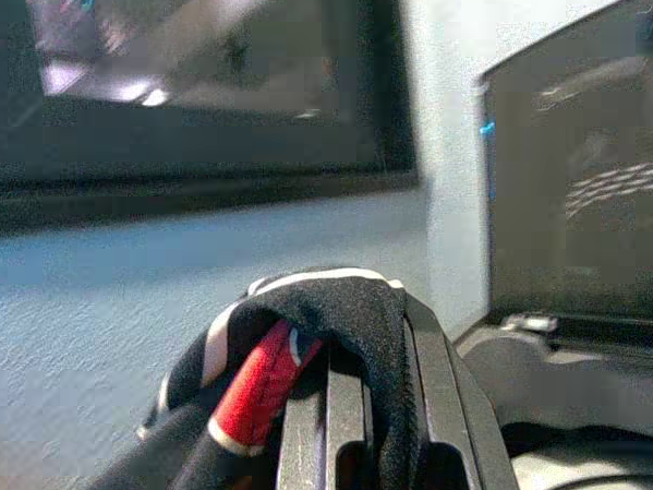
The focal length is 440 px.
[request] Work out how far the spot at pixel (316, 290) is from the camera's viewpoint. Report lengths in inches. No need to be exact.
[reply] Depth: 3 inches.
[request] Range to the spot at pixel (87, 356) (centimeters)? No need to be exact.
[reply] The depth is 33 centimeters.
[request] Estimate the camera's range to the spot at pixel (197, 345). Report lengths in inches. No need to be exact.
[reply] About 4 inches.
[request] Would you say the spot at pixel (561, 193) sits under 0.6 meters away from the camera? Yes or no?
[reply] yes
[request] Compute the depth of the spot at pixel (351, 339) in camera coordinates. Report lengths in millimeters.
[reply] 77 millimeters or so.
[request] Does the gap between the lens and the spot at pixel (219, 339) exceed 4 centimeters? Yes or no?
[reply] yes
